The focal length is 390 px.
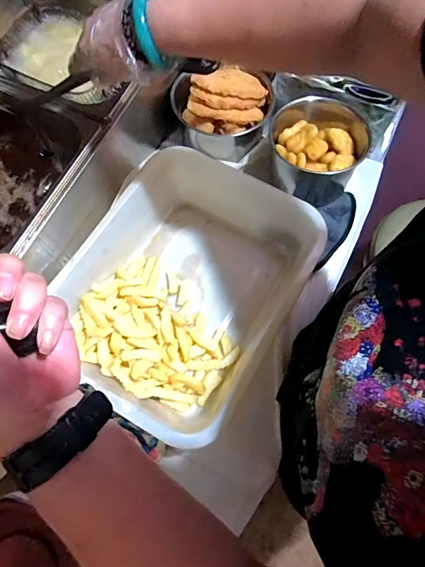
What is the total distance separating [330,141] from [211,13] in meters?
0.355

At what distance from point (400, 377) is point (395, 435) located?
0.041 metres

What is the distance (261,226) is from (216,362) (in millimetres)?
226

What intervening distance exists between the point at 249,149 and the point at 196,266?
0.787ft

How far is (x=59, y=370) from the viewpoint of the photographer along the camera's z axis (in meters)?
0.238

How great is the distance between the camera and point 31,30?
0.708 meters

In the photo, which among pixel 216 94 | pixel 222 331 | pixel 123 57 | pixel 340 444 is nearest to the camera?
pixel 340 444

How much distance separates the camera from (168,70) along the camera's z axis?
0.405m

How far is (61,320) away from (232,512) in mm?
395

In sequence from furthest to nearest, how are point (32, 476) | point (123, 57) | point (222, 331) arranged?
point (222, 331)
point (123, 57)
point (32, 476)

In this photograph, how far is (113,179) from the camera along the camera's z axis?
692mm

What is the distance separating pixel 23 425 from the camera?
21.2 cm

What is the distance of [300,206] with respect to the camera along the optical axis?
1.886ft

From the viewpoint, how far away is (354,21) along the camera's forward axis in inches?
11.69

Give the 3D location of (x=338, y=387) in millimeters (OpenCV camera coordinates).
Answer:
(84, 69, 261)

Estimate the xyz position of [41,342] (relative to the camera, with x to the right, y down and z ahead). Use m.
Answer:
(-0.097, 0.033, 0.222)

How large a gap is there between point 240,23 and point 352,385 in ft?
1.031

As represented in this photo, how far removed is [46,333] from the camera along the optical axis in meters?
0.224

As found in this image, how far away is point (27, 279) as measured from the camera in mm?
230

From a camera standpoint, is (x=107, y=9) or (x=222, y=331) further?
(x=222, y=331)

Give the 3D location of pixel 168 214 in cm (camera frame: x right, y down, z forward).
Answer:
(-7.4, -11.7, 65.8)

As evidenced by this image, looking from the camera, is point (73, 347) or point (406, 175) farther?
point (406, 175)

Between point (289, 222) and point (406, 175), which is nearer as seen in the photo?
point (289, 222)
